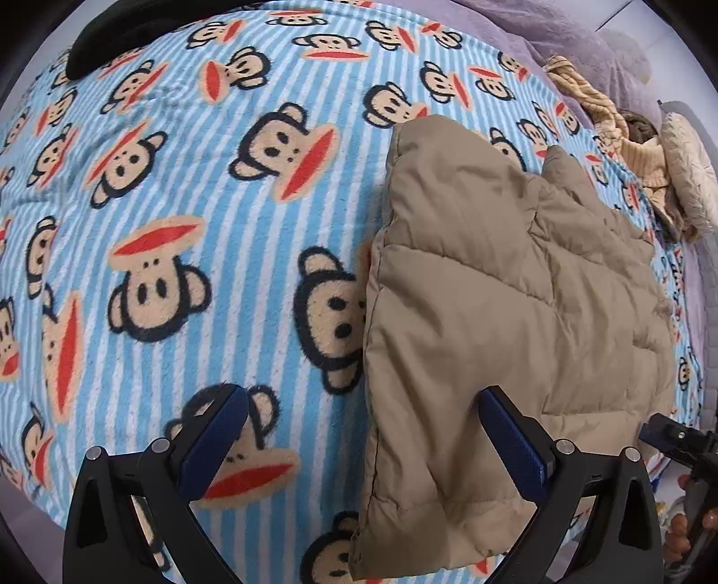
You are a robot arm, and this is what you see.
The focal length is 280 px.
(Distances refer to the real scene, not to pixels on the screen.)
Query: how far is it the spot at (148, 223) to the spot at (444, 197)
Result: 17.8 cm
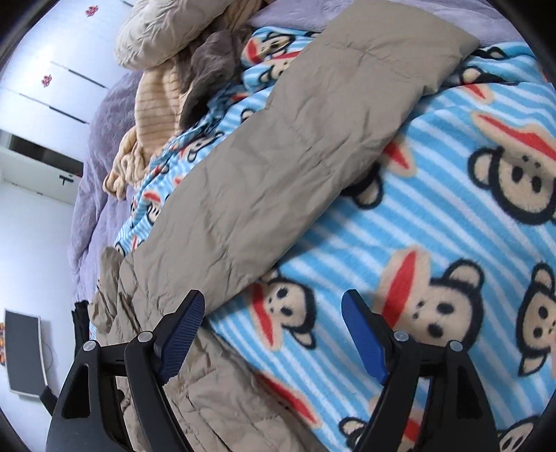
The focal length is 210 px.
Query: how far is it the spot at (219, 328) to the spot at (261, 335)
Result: 5.4 cm
